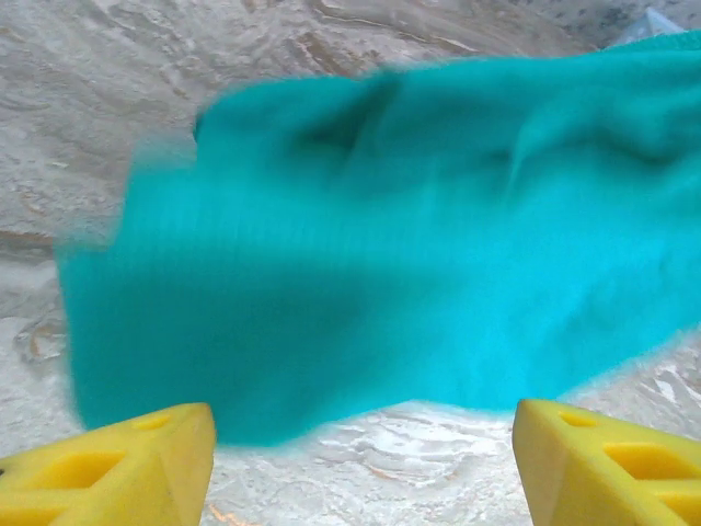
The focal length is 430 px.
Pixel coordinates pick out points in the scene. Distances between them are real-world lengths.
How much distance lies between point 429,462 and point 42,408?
23.9 centimetres

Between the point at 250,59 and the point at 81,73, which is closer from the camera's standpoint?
the point at 81,73

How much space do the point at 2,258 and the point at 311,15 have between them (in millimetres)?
305

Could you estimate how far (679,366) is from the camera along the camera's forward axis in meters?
0.49

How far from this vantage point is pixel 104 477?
6.2 cm

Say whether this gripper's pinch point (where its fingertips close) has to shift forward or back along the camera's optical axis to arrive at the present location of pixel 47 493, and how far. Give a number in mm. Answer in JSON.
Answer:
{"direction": "back", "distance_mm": 34}

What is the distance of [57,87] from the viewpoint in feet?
0.85

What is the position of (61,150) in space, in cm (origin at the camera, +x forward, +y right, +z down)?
(25.0, -17.3, -6.6)

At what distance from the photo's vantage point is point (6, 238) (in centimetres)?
22.4

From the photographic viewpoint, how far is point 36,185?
0.24 m

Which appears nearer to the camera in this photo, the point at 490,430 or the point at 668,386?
the point at 490,430

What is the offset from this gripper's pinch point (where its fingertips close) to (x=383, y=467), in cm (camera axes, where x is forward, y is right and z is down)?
(19.3, 1.7, 10.1)

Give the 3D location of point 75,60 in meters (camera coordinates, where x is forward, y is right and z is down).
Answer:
(0.268, -0.177, -0.128)

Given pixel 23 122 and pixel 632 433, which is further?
pixel 23 122

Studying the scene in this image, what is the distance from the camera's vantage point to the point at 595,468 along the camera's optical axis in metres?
0.06

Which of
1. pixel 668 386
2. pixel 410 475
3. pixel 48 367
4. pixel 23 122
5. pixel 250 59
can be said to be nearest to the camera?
pixel 48 367

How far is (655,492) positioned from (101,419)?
23.2 cm

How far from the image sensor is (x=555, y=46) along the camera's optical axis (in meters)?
0.58

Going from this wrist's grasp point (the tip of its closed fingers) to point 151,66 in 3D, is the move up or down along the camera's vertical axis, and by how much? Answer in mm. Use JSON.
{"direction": "up", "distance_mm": 171}

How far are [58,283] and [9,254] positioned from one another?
0.089ft

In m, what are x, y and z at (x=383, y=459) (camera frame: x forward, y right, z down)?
(0.288, 0.019, 0.132)

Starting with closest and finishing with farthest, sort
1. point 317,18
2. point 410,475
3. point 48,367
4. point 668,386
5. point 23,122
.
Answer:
1. point 48,367
2. point 23,122
3. point 410,475
4. point 317,18
5. point 668,386

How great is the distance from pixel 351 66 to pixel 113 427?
37.2cm

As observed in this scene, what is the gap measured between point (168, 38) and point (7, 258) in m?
0.18

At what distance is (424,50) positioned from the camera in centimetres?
44.0

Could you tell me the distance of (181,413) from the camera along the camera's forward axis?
8.3cm

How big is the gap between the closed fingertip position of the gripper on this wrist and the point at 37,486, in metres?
0.06
